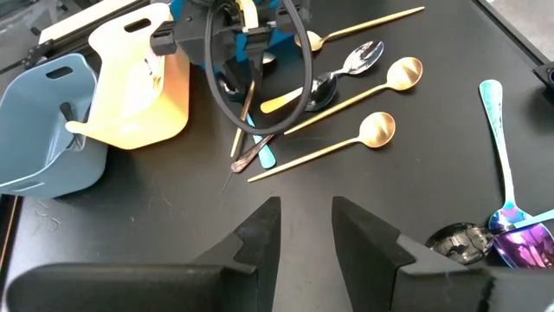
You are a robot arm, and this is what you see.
Which way should the end effector shift to line up with the silver spoon located at (364,55), left or right?
Right
Which way should the end effector shift to line up with the purple spoon located at (524,246), left or right?
Right
What's the camera's distance to the purple spoon located at (524,246)? Round it. Spell it out.
Twenty-two centimetres
